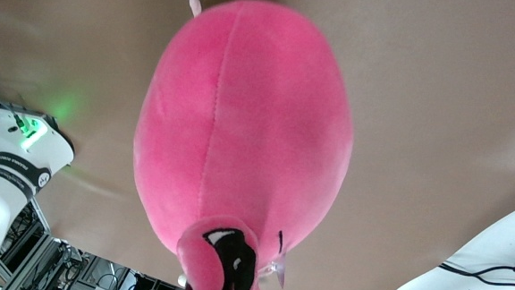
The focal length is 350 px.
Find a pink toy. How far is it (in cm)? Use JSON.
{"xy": [243, 140], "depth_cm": 18.4}
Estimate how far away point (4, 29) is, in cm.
68.3
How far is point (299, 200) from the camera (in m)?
0.19
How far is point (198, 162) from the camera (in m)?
0.18
